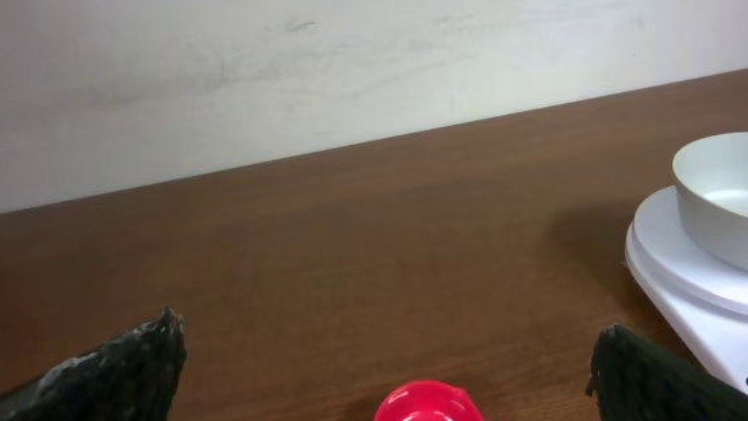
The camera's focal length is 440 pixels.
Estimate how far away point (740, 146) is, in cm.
31.3
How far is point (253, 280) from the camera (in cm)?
39.5
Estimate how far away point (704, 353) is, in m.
0.244
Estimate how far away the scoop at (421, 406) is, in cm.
23.4
